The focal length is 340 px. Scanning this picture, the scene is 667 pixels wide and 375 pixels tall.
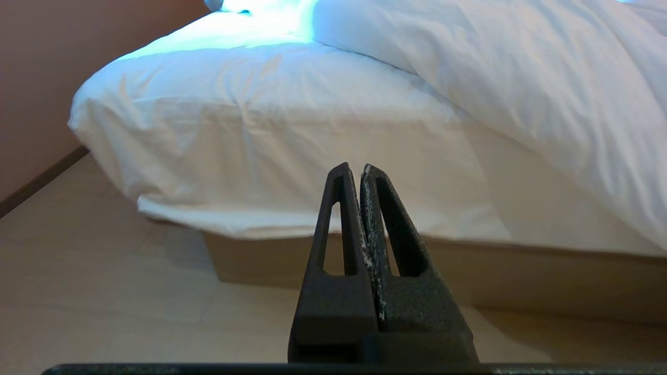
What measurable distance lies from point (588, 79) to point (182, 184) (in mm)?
653

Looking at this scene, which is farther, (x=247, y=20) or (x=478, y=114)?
(x=247, y=20)

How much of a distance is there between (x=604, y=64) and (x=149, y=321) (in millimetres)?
1025

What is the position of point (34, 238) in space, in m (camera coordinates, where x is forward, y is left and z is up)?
(1.073, 0.974, -0.162)

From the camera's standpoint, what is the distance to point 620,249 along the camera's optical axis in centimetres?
55.7

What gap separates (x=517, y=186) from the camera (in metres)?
0.534

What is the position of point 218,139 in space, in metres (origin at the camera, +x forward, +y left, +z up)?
(0.584, 0.205, 0.086)

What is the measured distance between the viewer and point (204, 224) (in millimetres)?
644

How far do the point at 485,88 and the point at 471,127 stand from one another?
0.071 metres

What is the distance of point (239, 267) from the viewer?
0.869m

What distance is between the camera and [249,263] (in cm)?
84.8

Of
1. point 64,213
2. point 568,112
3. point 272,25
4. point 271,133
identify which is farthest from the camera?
point 64,213

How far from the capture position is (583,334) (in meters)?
0.773

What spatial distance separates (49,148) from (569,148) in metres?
1.682

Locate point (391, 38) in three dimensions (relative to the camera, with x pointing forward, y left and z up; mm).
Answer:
(525, -86, 235)

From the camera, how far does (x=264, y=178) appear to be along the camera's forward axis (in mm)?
605

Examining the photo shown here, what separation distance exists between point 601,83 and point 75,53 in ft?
5.887

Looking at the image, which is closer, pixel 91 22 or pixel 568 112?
pixel 568 112

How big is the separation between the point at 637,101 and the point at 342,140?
37.1 centimetres

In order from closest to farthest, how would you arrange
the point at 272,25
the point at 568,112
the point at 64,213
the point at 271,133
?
the point at 568,112, the point at 271,133, the point at 272,25, the point at 64,213

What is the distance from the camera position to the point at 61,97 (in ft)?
4.441

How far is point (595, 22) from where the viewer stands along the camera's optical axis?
1.482 ft

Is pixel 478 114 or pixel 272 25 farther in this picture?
pixel 272 25
